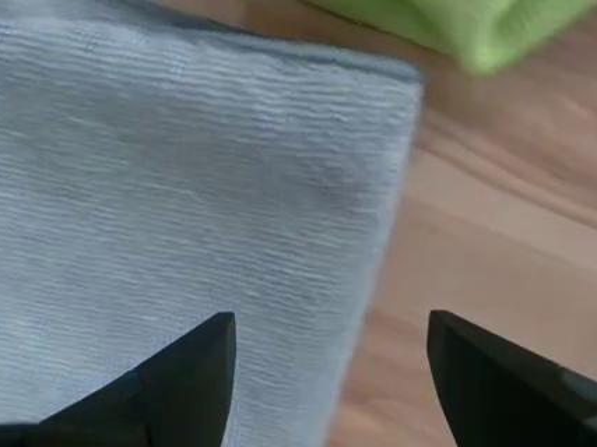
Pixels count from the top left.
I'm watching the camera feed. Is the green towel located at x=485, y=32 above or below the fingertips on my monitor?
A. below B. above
B
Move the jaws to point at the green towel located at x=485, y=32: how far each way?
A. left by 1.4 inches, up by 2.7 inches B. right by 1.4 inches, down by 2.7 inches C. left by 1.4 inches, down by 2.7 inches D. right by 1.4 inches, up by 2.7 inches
D
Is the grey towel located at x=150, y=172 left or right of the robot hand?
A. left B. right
A
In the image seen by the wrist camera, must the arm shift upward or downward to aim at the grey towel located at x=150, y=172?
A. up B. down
A
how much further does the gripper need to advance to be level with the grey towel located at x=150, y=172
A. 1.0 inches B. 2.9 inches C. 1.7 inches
C
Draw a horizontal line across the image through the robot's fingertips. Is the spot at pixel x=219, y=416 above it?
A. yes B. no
B
